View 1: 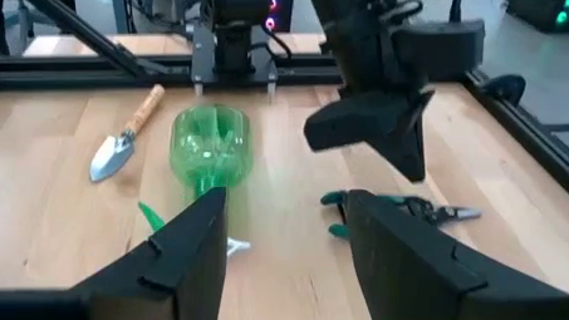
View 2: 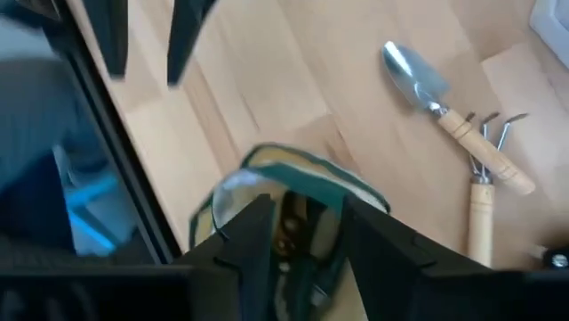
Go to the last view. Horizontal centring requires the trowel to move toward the left.
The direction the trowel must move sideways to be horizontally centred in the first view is right.
